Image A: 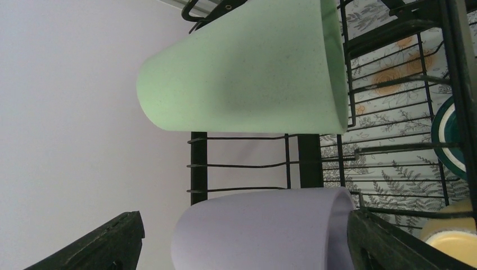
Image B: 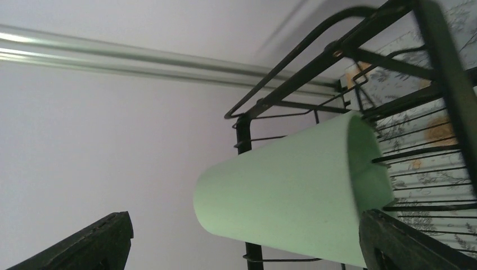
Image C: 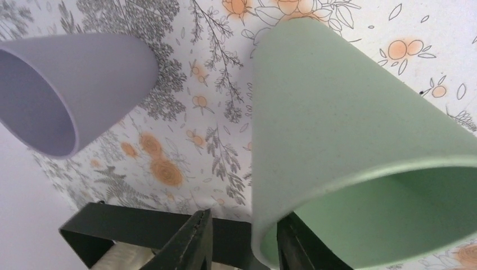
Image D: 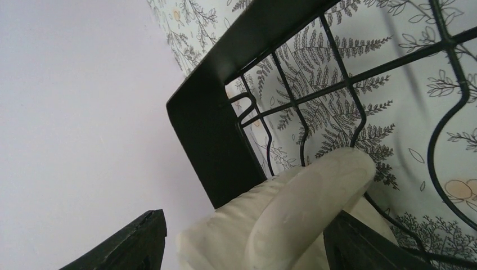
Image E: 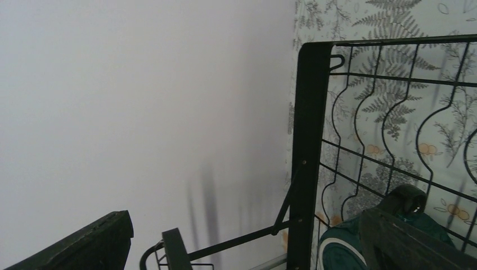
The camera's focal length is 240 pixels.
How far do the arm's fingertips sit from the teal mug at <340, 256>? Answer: 168 mm
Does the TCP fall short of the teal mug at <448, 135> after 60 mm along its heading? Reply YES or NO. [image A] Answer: YES
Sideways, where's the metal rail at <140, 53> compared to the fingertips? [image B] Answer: left 138 mm
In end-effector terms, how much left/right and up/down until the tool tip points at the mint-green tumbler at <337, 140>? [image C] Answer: right 27 mm and up 40 mm
